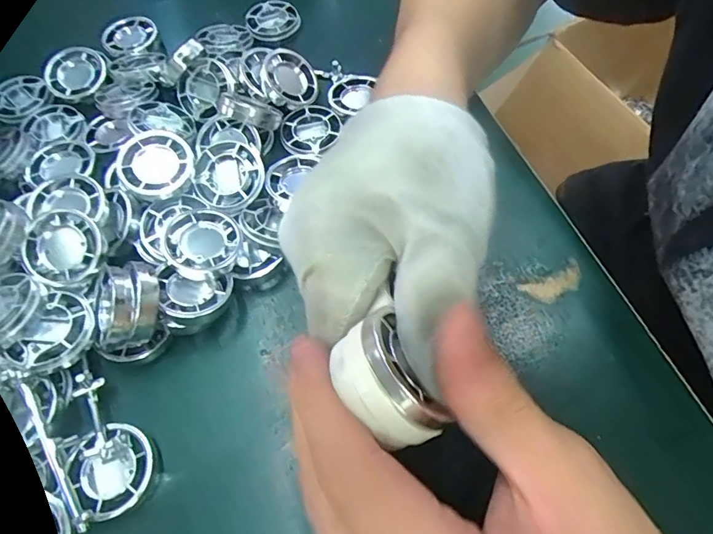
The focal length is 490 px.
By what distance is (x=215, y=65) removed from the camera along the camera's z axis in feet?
1.018

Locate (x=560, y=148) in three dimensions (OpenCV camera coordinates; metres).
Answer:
(0.279, -0.161, 0.664)

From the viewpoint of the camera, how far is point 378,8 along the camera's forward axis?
655 mm

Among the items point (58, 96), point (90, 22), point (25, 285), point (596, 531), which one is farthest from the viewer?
point (90, 22)

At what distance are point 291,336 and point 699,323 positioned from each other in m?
0.193

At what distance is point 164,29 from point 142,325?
32.1 centimetres

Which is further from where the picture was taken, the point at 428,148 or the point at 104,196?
the point at 104,196

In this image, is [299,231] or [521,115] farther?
[521,115]

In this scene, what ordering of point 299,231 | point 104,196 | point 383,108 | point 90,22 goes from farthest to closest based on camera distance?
point 90,22
point 104,196
point 383,108
point 299,231

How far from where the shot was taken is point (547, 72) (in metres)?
0.601

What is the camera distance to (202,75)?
1.017ft

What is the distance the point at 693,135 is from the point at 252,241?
0.222m

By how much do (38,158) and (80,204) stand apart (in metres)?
0.053

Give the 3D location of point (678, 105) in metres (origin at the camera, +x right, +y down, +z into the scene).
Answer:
(0.178, -0.089, 0.269)

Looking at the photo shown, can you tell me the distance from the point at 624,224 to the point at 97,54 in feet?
1.293

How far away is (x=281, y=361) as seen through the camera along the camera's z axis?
24.5 cm

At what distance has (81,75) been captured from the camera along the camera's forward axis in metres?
0.327

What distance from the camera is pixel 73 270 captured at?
0.247 metres

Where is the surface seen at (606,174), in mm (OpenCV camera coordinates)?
(216, -80, 421)

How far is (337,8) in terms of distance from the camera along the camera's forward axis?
0.594m

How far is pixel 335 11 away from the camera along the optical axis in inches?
23.35

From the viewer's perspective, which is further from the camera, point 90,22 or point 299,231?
point 90,22

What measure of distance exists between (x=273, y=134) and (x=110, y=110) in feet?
0.353
